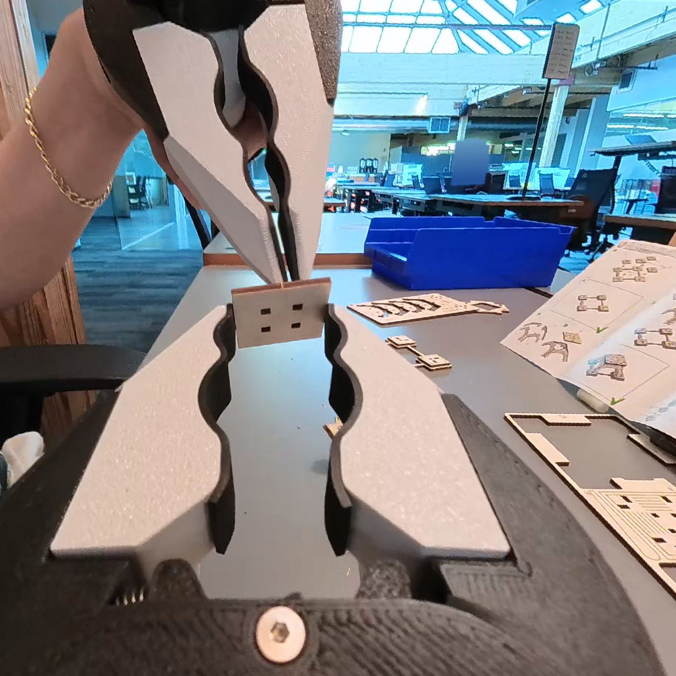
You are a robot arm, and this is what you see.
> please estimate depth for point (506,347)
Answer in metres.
0.502 m
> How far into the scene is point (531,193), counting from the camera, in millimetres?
4125 mm
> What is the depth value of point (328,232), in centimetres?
128.1 cm
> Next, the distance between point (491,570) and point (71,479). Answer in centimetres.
6.9 cm
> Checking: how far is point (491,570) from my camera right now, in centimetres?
6.4 cm
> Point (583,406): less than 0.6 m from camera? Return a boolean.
True
